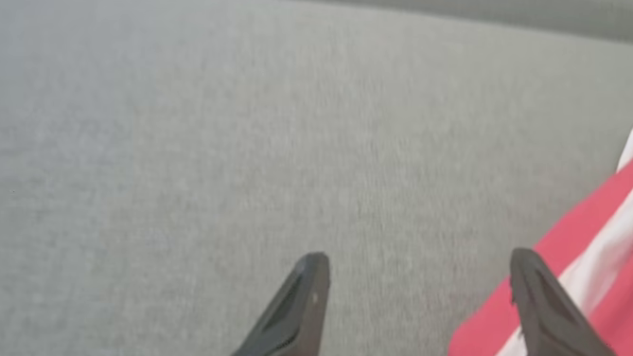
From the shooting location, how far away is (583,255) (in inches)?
5.63

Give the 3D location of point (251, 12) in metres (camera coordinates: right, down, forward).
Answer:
(-0.039, -0.102, 0.314)

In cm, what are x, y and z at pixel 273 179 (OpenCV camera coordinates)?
(-1.7, 0.1, 20.8)

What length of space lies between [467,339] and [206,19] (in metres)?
0.249

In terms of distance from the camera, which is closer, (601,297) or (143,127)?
(601,297)

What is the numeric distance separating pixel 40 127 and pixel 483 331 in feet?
0.673

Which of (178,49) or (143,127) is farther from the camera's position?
(178,49)

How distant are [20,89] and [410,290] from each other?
0.205 metres

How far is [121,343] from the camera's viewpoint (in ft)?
0.523

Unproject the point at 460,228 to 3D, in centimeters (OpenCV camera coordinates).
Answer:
(6.1, 2.1, 19.1)

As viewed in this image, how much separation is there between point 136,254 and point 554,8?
0.489 metres

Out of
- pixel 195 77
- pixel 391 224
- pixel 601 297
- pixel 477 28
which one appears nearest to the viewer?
pixel 601 297

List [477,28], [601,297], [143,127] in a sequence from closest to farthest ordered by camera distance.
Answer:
1. [601,297]
2. [143,127]
3. [477,28]

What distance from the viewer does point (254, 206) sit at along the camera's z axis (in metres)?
0.198

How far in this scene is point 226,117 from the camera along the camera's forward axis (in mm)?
236

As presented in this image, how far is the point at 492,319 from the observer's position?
13.5cm

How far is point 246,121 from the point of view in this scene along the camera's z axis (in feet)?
0.768

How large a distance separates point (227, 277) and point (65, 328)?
5.2cm

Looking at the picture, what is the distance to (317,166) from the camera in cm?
21.4

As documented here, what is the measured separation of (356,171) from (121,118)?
0.357 feet

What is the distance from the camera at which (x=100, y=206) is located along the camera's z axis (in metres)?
0.198

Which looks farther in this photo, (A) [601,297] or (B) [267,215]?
(B) [267,215]

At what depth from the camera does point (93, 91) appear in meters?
0.248
